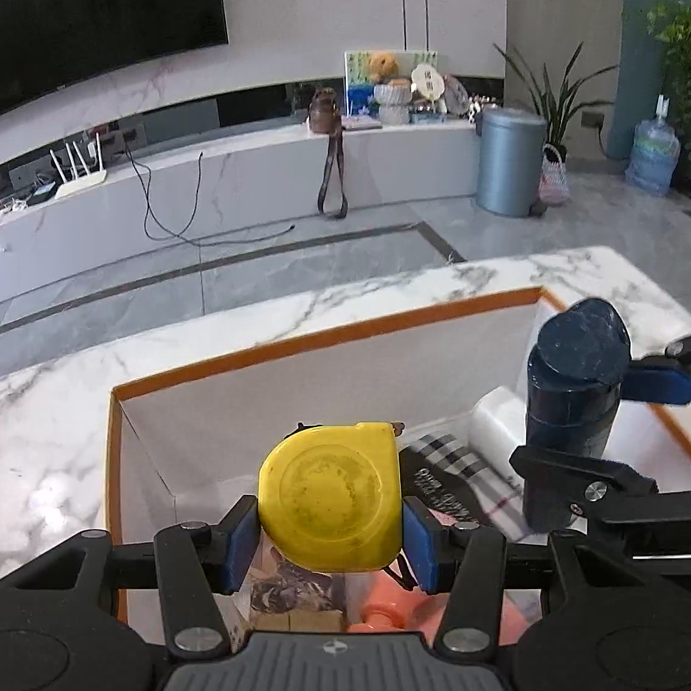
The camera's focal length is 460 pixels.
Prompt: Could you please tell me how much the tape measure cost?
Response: I'm sorry, but I can't tell its price from the photo.

Prompt: Measure the width of the tape measure at (x=330, y=496) from the image.
Response: About 1.8 inches

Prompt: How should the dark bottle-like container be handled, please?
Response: Please grip it gently and keep it upright.

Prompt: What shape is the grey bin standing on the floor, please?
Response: Roughly cylindrical, thank you for asking.

Prompt: Distance from camera: which is greater, the open box at (x=320, y=348) or the dark blue bottle at (x=574, y=406)?
Response: The open box

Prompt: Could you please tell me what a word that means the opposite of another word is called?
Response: It is called an antonym, and thank you for asking.

